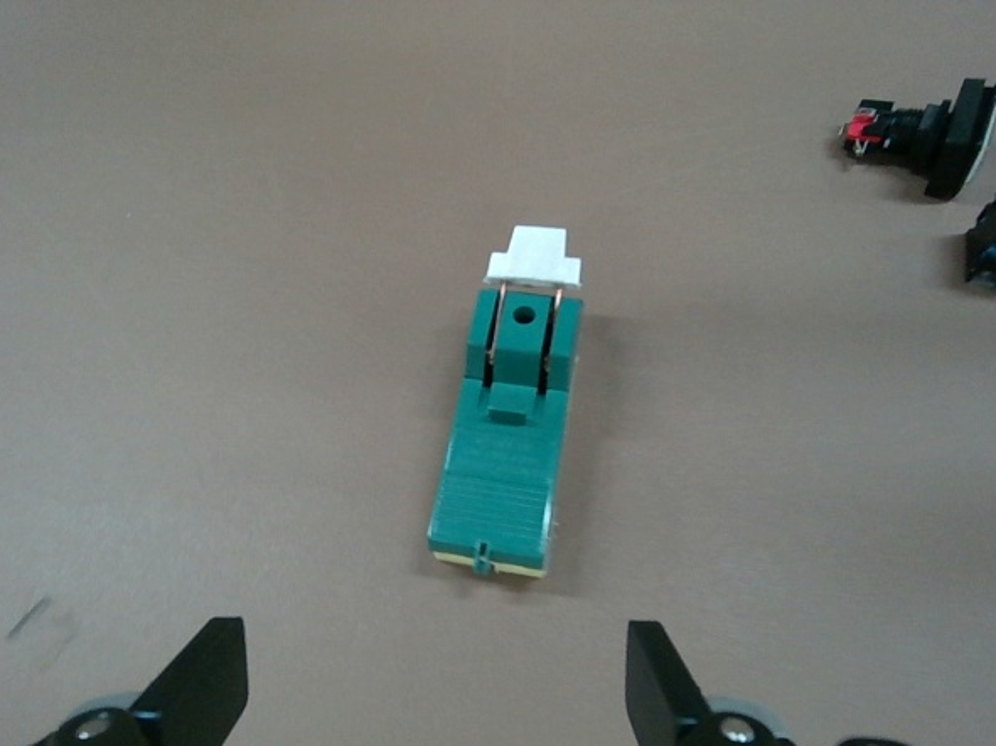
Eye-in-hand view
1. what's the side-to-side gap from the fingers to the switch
2.1 cm right
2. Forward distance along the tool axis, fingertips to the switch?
9.4 cm
